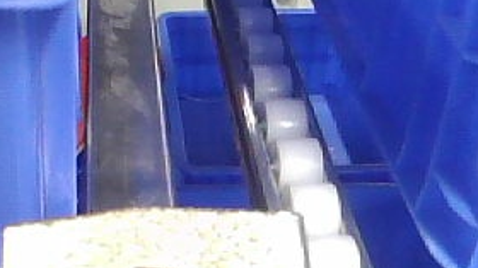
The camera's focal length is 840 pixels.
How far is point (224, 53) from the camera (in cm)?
51.1
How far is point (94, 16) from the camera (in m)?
0.463
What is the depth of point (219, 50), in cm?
52.5
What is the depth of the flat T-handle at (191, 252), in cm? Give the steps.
Actual size ≈ 3.8 cm
Endpoints: (0, 260), (302, 248)
Size in pixels = √((302 − 0)² + (260 − 248)²) = 302 px
Distance = focal length × actual size ÷ size in pixels = 840 × 3.8 ÷ 302 = 10.6 cm
